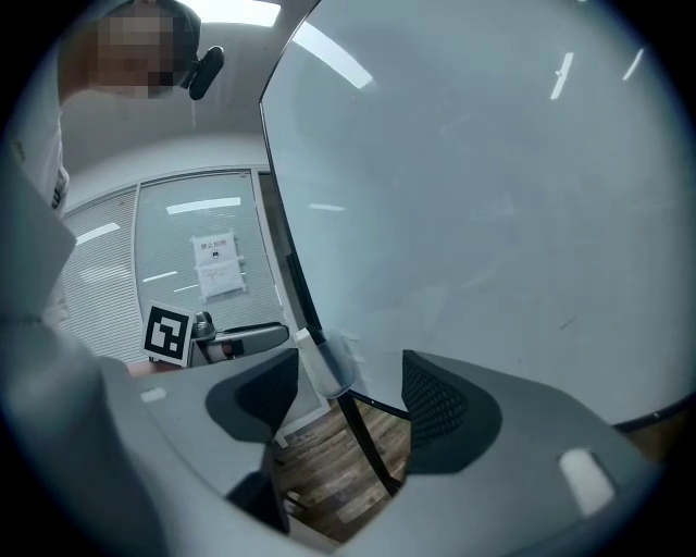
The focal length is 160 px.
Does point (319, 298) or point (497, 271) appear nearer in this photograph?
point (497, 271)

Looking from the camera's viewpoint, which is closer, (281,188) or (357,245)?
(357,245)

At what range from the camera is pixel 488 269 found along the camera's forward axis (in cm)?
10.4

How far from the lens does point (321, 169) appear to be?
0.216 meters

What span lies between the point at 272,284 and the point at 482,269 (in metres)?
1.355

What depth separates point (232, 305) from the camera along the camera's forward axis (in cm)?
105.4

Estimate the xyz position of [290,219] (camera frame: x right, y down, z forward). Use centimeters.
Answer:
(-11.6, -11.4, 31.6)

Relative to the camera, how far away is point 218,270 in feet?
3.390

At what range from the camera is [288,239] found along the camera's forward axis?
340 millimetres

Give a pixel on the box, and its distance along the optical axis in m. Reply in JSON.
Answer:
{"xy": [333, 364], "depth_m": 0.239}

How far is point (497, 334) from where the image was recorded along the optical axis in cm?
10.5

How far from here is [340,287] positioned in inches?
9.67

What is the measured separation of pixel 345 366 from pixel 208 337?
202 mm

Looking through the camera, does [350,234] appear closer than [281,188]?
Yes

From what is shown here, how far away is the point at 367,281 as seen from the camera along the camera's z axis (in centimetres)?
20.3

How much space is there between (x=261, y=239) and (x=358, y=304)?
1.326 metres

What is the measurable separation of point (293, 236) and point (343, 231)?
154mm

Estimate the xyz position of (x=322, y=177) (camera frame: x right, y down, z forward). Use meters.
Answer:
(-0.037, -0.142, 0.219)
